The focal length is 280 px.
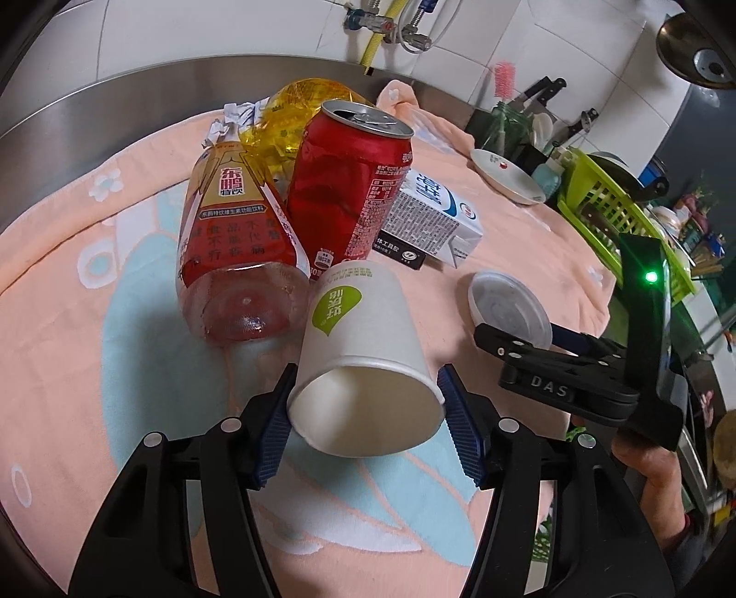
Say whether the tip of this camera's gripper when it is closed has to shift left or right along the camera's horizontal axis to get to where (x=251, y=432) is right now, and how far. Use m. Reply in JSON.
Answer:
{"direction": "left", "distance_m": 0.035}

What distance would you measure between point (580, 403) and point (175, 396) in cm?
21.2

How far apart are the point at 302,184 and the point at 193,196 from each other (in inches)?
2.55

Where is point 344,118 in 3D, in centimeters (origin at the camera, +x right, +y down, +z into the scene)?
(-1.2, -8.6, 11.7)

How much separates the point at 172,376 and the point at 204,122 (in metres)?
0.280

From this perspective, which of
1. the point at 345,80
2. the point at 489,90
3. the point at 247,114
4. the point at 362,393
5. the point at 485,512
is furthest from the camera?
the point at 489,90

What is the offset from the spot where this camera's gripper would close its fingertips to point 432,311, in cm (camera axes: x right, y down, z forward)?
(4.8, -2.4, 8.8)

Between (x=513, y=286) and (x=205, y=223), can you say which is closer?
(x=205, y=223)

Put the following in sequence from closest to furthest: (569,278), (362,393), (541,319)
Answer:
(362,393) → (541,319) → (569,278)

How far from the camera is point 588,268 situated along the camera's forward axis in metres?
0.401

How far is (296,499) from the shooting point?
11.1 cm

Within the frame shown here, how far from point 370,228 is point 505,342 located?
4.49 inches

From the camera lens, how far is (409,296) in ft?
0.725

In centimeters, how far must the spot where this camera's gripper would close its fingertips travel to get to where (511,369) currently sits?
7.6

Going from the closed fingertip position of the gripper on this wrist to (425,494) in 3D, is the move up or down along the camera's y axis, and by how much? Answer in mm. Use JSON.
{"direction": "down", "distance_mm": 77}

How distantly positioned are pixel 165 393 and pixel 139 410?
2.0 cm

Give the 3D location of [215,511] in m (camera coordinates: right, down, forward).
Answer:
(-0.034, 0.047, 0.041)

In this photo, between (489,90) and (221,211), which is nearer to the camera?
(221,211)

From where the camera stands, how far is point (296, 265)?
123mm

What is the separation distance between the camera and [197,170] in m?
0.154

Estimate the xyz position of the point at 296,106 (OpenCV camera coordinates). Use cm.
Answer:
(-5.2, -13.2, 16.0)

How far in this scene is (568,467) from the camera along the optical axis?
0.184ft

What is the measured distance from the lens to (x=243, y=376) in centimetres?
14.2

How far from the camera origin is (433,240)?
0.222 m

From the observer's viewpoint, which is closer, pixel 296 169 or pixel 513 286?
pixel 296 169

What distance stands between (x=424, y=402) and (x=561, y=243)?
1.467ft

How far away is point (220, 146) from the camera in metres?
0.161
